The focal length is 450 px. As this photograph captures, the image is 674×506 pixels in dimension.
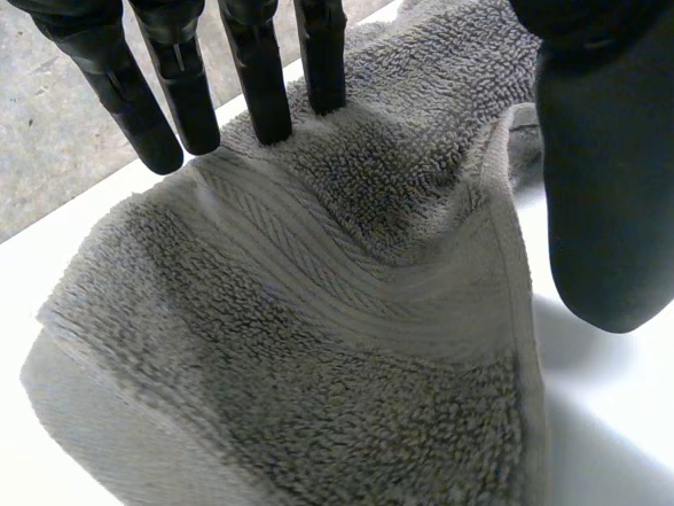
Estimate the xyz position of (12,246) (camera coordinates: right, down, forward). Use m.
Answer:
(-0.392, -0.008, 0.529)

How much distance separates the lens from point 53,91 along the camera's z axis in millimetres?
530

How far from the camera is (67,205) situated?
0.560m

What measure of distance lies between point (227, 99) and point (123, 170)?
0.175 meters

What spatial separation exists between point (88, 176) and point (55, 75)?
125mm

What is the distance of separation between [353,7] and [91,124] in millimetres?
416

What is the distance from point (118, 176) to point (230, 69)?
21.3 cm

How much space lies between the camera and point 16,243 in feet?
1.742

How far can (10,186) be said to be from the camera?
538 millimetres

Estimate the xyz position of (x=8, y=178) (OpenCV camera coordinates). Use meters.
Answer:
(-0.401, -0.091, 0.534)

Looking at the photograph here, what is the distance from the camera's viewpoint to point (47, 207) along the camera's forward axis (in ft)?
1.848

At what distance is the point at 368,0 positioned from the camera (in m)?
0.687

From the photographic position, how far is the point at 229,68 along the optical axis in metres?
0.620

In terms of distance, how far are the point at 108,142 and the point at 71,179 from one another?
6.6cm

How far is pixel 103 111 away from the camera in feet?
1.845

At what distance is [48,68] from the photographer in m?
0.521

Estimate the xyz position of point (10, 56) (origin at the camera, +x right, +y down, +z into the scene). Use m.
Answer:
(-0.374, -0.225, 0.501)
